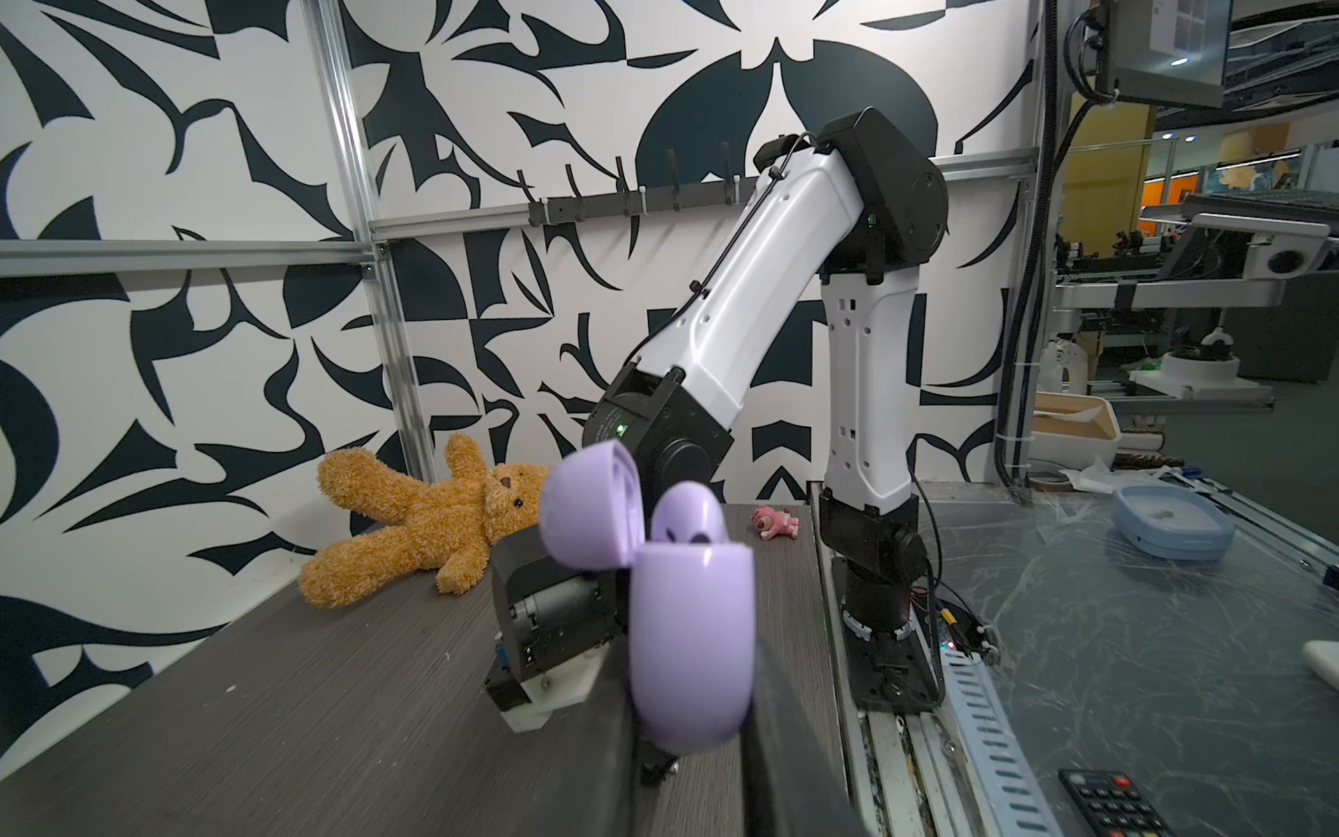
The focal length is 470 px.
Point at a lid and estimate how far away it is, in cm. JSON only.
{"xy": [590, 503], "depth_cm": 7.5}
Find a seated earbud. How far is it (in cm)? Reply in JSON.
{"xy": [687, 519], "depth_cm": 7.3}
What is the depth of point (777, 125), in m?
0.660
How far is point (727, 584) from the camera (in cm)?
6.9
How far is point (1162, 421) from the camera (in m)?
0.926
